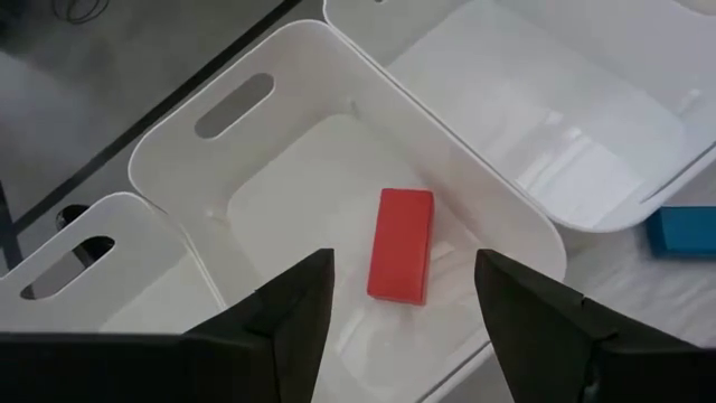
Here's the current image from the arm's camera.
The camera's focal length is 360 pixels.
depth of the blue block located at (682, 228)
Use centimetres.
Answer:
Looks like 18.3 centimetres.
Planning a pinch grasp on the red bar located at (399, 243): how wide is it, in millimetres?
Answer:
Somewhere near 31 millimetres.
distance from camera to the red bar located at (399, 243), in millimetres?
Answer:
About 195 millimetres.
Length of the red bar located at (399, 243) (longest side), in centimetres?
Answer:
Roughly 6.3 centimetres at its longest.
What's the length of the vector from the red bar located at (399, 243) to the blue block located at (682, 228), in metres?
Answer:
~0.144 metres
